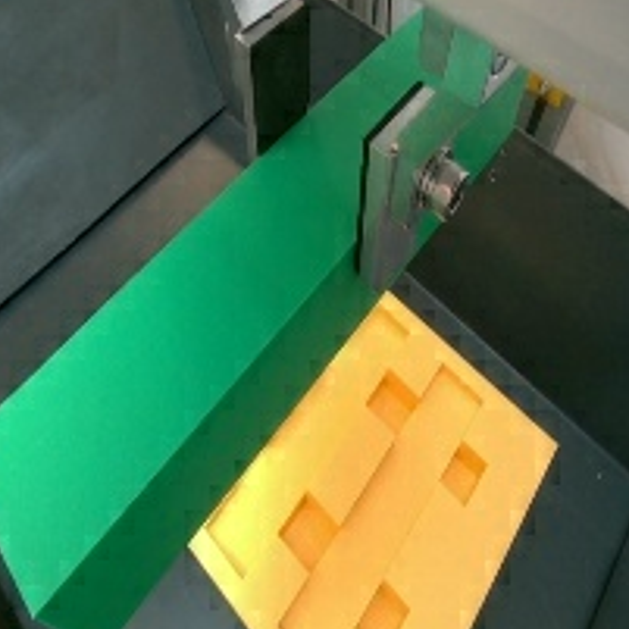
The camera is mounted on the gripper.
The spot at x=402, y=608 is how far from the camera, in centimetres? 34.8 cm
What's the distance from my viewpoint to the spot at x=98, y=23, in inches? 20.5 in
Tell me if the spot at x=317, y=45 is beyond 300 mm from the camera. yes
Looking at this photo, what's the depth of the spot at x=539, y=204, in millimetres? 363 mm
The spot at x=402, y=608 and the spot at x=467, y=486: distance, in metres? 0.093 m
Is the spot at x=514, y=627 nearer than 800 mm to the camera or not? yes
